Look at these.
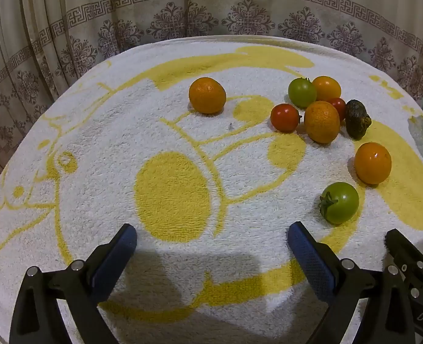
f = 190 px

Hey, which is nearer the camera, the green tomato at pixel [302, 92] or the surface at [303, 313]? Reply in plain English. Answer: The surface at [303, 313] is closer to the camera.
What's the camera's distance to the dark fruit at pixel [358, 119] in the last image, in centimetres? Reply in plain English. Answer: The dark fruit at pixel [358, 119] in the last image sits about 13.9 centimeters away.
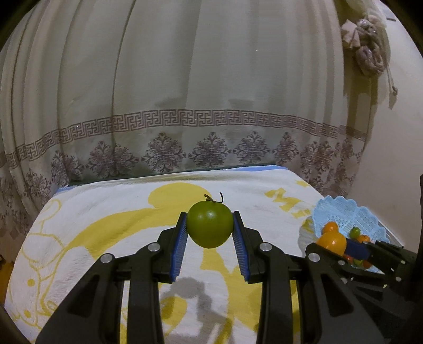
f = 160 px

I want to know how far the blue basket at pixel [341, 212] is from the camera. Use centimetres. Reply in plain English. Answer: About 28.7 centimeters.
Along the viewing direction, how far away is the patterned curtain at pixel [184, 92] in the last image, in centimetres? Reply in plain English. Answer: The patterned curtain at pixel [184, 92] in the last image sits about 41.6 centimeters away.
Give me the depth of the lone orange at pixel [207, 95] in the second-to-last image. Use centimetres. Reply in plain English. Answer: About 16.4 centimeters from the camera.
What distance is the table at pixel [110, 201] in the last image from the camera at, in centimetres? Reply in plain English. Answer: Close to 33.6 centimeters.
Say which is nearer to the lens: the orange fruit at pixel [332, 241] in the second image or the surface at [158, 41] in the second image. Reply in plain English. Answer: The closer one is the orange fruit at pixel [332, 241] in the second image.
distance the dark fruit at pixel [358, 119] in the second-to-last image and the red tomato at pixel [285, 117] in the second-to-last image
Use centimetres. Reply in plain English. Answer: Approximately 8.1 centimeters.
